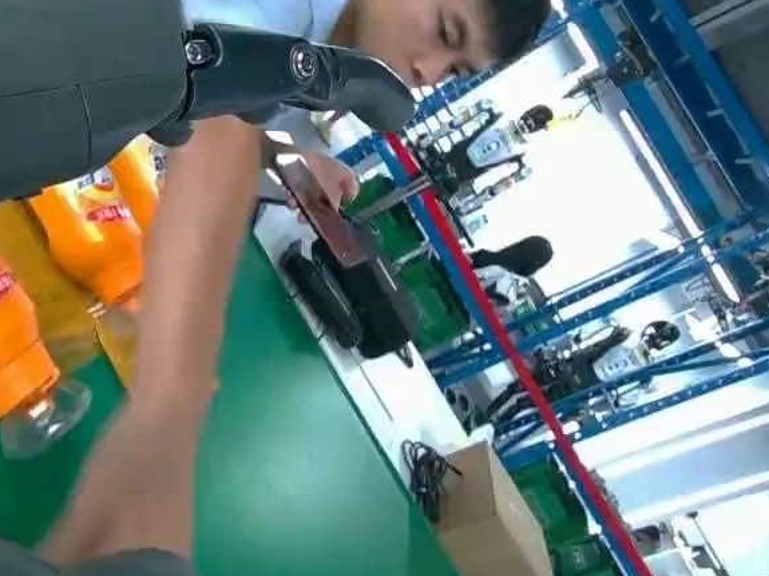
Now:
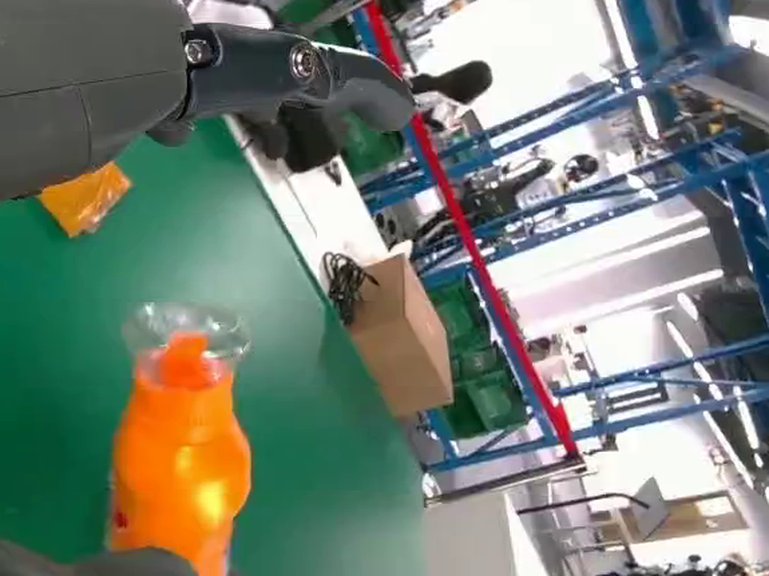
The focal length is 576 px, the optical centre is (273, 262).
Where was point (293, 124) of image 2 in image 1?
[365, 313]
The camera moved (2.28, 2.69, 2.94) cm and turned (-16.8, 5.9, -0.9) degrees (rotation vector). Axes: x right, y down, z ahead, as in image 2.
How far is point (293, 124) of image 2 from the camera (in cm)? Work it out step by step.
In image 1: (365, 313)
Lens distortion: small
With the camera's turn undone = (365, 313) rotated by (16.8, -5.9, 0.9) degrees = (306, 144)
Shift in y = 144 − 124 = 20 px
Pixels from centre = 144 − 262 = -118 px
Depth = (focal length × move down − pixels from centre × move ahead) / shift = (576 × 2.69 − (-118) × 2.94) / 20 = (1549.44 − (-346.92)) / 20 = 1896.36 / 20 = 94.8 cm
